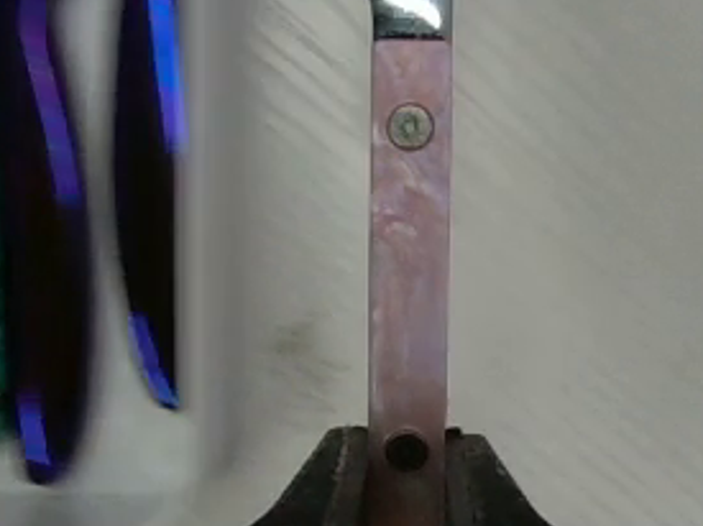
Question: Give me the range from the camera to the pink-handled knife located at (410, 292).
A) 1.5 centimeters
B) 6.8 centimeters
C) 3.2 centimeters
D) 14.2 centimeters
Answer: D

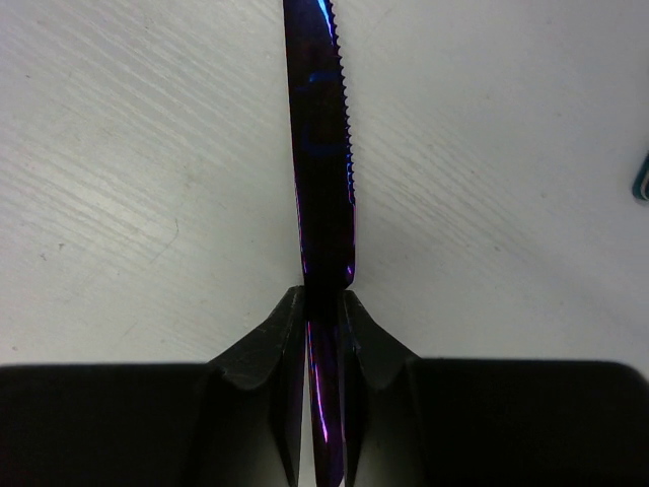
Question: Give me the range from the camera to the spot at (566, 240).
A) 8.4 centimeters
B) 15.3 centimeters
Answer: B

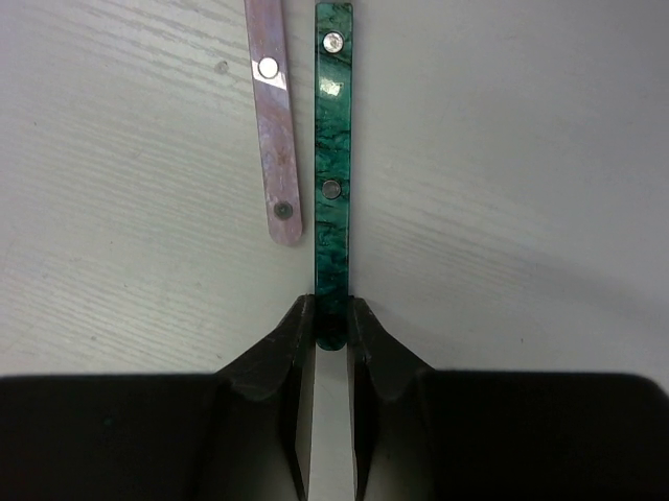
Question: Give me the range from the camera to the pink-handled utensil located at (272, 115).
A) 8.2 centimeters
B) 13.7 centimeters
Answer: B

